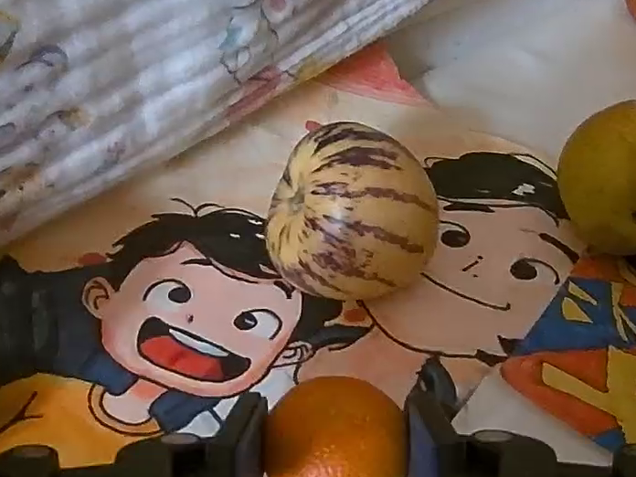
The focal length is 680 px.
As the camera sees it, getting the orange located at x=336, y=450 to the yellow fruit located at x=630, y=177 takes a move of 3.8 in to the right, 2.5 in up and 3.0 in forward.
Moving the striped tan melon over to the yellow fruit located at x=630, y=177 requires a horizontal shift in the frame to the right.
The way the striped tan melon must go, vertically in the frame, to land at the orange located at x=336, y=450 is down.
